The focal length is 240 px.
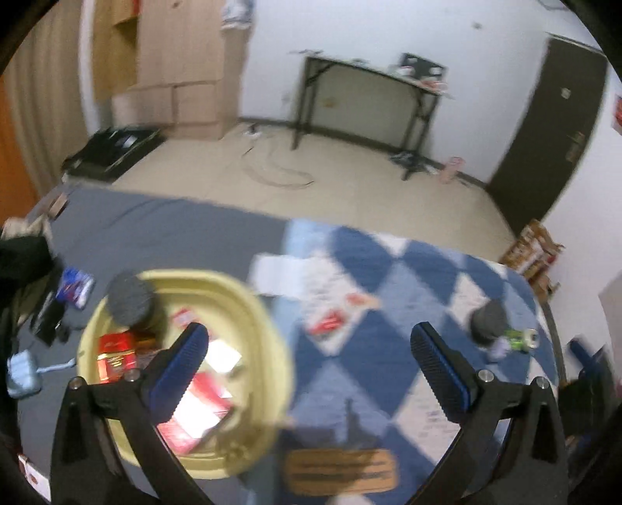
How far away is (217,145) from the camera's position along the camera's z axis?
1.40 meters

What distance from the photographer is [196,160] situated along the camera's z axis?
1.27 meters

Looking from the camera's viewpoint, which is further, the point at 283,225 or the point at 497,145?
the point at 497,145

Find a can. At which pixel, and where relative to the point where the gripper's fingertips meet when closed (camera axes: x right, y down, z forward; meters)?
(502, 326), offset (0.315, 0.080, 0.153)

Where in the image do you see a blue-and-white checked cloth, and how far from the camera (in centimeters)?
(420,280), 36.9 centimeters

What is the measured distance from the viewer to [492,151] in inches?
58.35

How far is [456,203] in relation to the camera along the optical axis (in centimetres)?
147.3

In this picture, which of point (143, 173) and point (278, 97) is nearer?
point (143, 173)

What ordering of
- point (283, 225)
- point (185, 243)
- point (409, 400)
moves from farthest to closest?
point (283, 225) > point (185, 243) > point (409, 400)

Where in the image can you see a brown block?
(342,472)

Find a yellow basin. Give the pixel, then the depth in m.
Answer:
[257, 311], 0.273 m

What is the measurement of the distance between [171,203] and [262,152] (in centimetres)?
116.4

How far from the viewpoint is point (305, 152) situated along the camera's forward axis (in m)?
1.49

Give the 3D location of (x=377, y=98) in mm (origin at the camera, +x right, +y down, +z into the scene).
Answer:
(508, -1175, 1440)

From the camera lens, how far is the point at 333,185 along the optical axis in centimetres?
130.2

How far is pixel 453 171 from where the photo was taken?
1523 millimetres

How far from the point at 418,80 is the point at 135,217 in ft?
4.85

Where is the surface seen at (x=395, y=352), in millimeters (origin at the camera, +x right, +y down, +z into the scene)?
(118, 131, 291)

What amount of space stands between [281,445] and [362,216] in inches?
43.49

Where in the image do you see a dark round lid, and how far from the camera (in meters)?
[130,298], 0.208 meters

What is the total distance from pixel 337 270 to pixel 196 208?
0.889 ft

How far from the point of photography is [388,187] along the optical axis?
139.7cm
